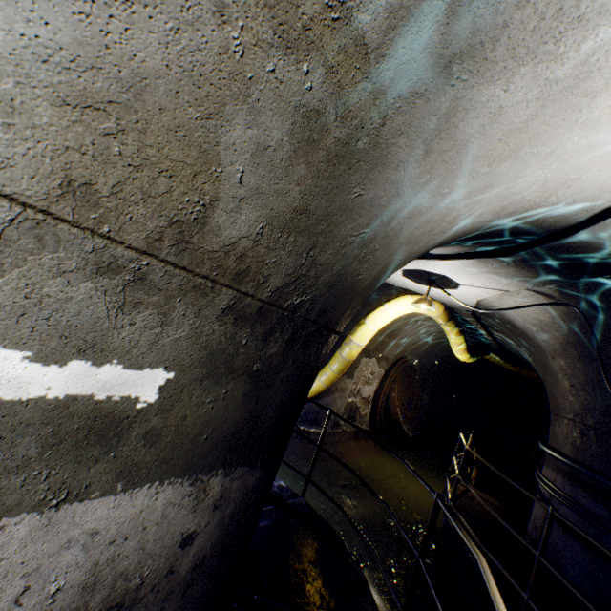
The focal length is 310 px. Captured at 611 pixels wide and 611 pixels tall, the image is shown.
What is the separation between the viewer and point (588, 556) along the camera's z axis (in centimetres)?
402

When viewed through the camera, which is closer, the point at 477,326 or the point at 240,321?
the point at 240,321

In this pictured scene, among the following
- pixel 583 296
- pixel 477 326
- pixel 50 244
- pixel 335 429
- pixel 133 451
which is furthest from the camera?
pixel 335 429

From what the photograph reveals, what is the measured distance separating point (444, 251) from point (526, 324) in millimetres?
2448

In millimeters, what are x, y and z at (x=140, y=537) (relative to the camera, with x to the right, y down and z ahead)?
(-712, 1005, 1320)

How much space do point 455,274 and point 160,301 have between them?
459cm

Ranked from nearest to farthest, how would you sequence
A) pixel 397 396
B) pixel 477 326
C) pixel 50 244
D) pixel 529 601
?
pixel 50 244 → pixel 529 601 → pixel 477 326 → pixel 397 396

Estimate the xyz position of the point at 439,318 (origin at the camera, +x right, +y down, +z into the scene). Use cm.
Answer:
(305, 29, 695)

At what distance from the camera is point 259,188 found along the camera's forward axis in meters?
1.10

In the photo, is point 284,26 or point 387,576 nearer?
point 284,26

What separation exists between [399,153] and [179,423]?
1490 millimetres

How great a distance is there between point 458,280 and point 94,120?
5101 millimetres

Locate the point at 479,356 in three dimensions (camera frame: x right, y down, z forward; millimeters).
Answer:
(5645, 1655, 9898)

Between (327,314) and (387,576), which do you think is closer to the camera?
(327,314)

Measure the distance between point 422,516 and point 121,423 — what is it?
324 inches

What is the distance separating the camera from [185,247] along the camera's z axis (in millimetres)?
1057

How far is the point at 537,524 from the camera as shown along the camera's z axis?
512 cm

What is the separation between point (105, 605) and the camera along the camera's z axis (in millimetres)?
1271

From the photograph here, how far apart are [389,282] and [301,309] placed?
5270 millimetres

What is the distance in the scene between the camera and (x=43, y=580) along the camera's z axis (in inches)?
41.9

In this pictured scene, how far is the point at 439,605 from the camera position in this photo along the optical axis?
2.07 meters

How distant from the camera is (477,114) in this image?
50.4 inches

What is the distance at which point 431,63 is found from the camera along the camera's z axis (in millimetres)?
1052
